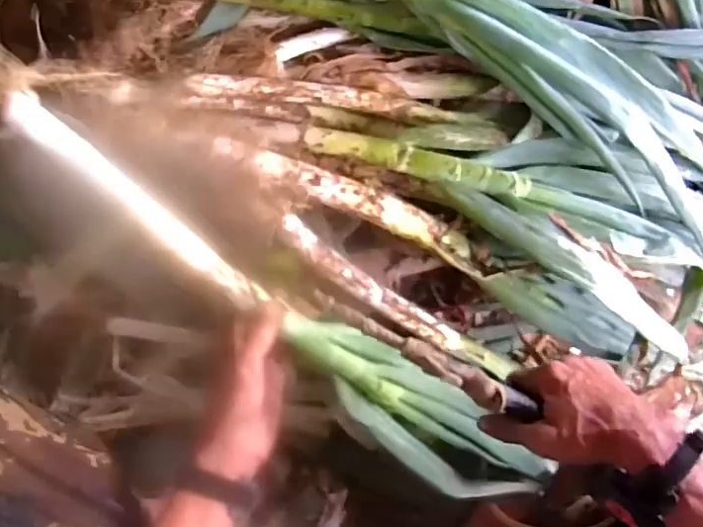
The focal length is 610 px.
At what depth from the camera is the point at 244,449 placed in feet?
1.495

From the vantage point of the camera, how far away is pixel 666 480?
36.8 cm

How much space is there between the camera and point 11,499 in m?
0.355

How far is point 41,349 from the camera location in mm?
798

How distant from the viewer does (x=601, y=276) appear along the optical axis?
54.1 cm

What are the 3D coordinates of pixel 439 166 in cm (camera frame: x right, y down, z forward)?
(8.1, -8.5, 53.7)

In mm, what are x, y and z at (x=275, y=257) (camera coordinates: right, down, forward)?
(-65, -5, 514)

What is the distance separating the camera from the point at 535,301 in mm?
601

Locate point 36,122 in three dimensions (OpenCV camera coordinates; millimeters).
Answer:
(-223, -103, 384)

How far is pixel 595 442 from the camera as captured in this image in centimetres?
40.2

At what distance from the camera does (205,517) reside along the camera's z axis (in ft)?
1.380

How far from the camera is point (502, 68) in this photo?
50.4 cm
